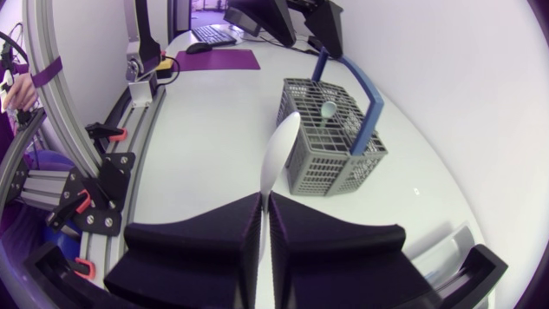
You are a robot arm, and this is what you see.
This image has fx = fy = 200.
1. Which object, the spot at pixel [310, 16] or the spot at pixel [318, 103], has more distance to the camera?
spot at pixel [318, 103]
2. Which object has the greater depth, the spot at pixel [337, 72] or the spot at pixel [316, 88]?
spot at pixel [337, 72]
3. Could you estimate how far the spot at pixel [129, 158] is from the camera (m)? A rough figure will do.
0.28
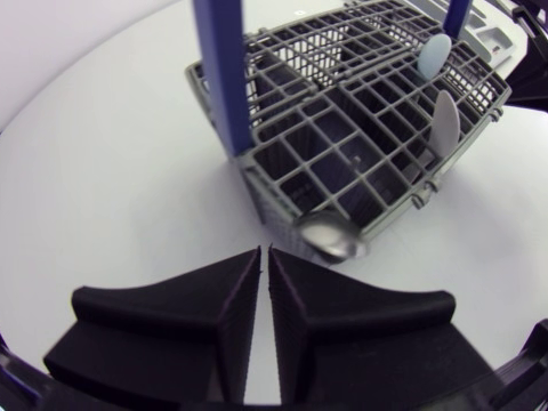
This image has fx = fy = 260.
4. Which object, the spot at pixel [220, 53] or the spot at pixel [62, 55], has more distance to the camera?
spot at pixel [62, 55]
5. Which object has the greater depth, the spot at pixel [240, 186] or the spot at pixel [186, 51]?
spot at pixel [186, 51]
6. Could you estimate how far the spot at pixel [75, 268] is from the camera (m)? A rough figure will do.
0.22
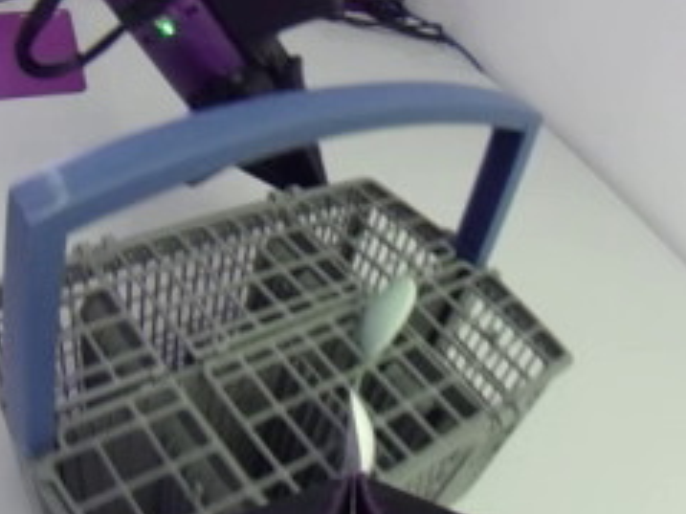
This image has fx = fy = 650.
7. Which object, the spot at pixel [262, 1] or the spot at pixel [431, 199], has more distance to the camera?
spot at pixel [431, 199]
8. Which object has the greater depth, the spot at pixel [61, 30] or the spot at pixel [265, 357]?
spot at pixel [61, 30]
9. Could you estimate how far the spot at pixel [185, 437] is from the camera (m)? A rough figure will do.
0.20
